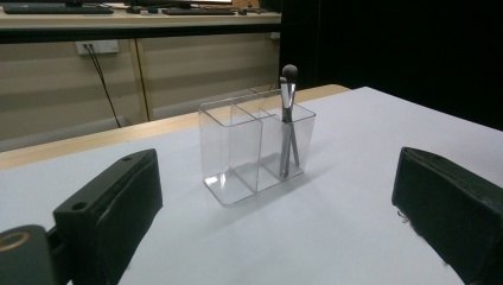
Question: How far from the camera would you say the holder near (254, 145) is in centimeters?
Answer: 26 cm.

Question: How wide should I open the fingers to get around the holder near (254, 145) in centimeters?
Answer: 13 cm.

